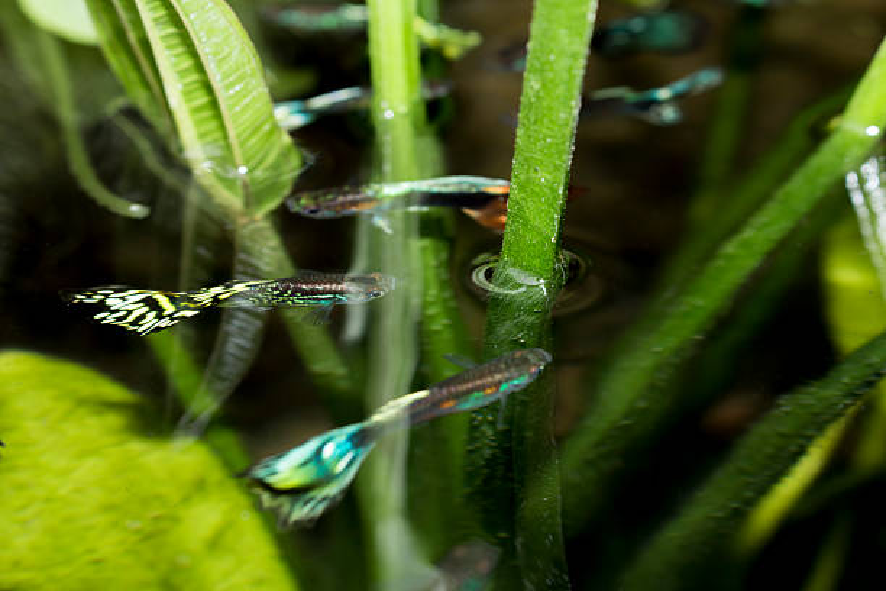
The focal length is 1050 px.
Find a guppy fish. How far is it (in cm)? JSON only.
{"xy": [226, 294], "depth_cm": 11.0}
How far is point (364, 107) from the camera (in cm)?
14.8
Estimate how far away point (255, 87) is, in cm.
11.6
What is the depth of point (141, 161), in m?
0.137
